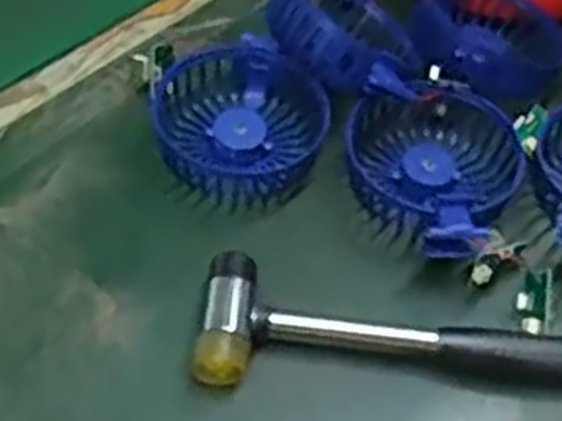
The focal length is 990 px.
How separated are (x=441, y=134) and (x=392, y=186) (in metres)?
0.05

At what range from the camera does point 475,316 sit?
0.47 m

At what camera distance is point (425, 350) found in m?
0.45

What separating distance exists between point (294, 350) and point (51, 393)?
0.358 ft

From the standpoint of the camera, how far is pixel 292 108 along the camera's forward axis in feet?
1.78

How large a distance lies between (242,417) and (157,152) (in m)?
0.15

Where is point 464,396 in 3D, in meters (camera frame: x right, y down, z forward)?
(0.083, 0.084, 0.449)

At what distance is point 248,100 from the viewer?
1.787ft

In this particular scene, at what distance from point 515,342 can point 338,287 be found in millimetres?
86

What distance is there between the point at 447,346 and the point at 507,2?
0.776 ft

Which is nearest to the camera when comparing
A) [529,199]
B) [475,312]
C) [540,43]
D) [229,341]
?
[229,341]

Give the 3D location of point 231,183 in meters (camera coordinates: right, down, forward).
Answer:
(-0.025, -0.014, 0.495)

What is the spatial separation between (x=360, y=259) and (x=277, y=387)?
82mm

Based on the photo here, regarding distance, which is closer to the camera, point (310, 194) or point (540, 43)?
point (310, 194)

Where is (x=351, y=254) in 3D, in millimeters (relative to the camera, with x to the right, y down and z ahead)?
(35, 22, 489)

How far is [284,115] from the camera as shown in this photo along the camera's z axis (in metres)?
0.54

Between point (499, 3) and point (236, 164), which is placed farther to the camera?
point (499, 3)

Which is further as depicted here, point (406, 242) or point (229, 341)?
point (406, 242)

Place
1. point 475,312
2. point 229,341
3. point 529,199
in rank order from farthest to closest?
point 529,199 → point 475,312 → point 229,341

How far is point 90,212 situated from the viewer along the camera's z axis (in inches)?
19.37

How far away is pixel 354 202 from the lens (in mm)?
507

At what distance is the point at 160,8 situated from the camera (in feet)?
1.94

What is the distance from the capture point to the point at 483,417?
444 mm
